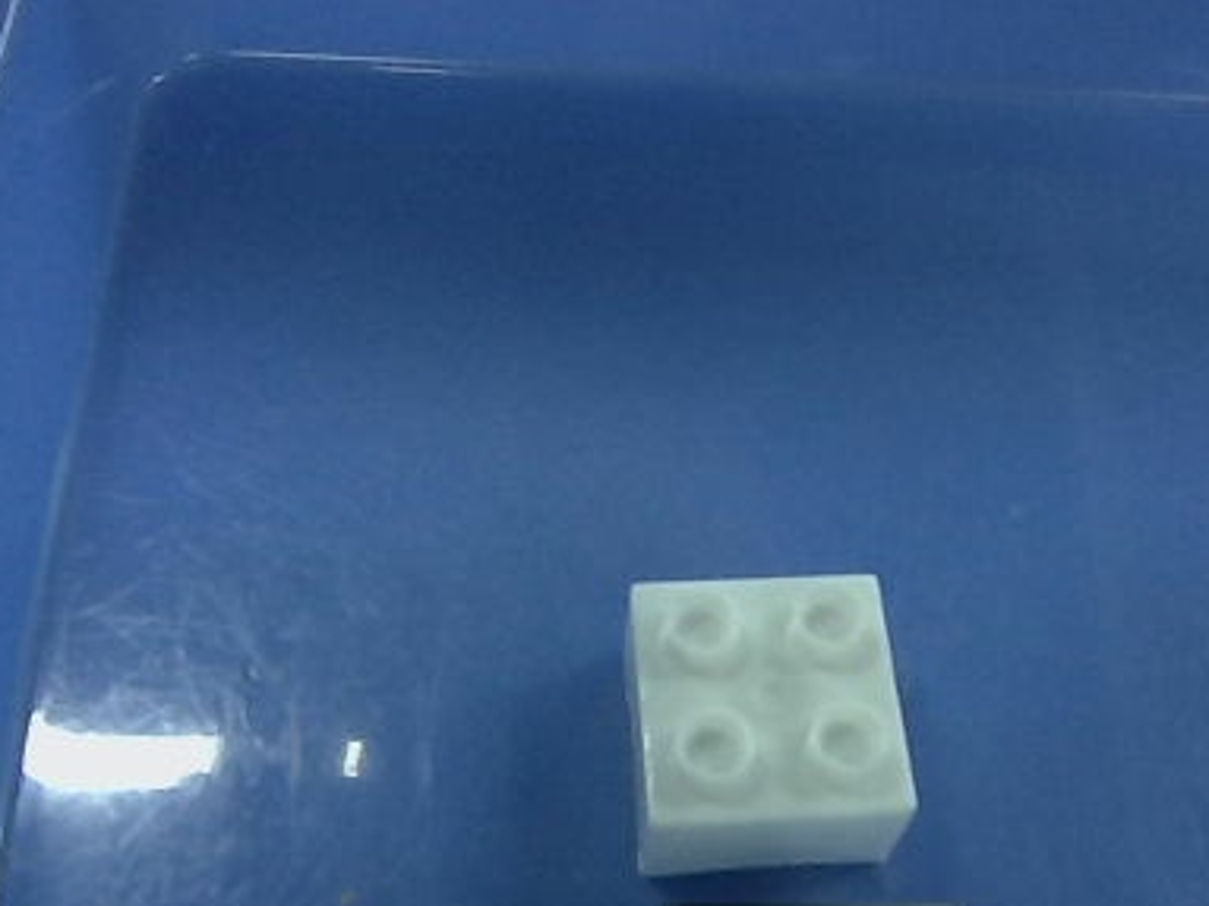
Is the white block at [774, 762] narrower than 2 cm or not?

no

To get to the tray at [389, 247], what vertical direction in the photo does the white block at [774, 762] need to move in?

up

To reach the white block at [774, 762], does the tray at [389, 247] need to go left or right, judging by the image?

right

